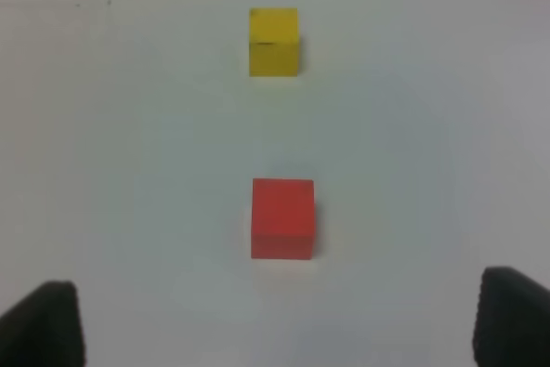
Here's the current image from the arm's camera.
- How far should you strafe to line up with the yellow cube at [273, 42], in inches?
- 0.9 in right
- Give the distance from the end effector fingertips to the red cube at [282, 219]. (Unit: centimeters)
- 23.7 cm
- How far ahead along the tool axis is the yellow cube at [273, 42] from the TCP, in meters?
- 0.349 m
